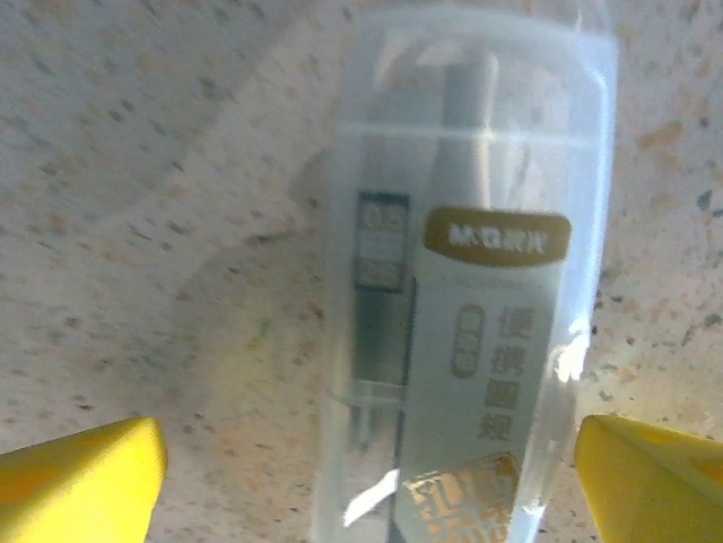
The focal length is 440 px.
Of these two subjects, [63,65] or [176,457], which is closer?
[63,65]

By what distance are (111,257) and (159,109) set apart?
0.108 feet

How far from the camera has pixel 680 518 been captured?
6.5 cm

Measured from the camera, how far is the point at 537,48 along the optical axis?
70 millimetres

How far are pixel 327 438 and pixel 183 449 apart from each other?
0.04m

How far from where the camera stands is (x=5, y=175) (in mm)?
90

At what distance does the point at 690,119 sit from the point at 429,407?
2.66 inches

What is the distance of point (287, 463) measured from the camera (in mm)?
106

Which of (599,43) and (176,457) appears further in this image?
(176,457)

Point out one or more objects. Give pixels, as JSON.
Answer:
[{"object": "clear plastic case", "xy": [475, 284]}]

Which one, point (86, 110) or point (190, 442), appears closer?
point (86, 110)

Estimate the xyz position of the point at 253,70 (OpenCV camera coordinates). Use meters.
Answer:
(-0.020, -0.037, 0.080)

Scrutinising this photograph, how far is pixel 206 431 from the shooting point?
0.345 feet

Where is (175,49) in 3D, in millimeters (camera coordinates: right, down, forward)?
(-34, -41, 80)

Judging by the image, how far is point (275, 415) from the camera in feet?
0.34

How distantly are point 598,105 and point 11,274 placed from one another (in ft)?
0.40

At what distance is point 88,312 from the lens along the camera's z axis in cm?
9.8

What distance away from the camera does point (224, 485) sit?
11.0cm
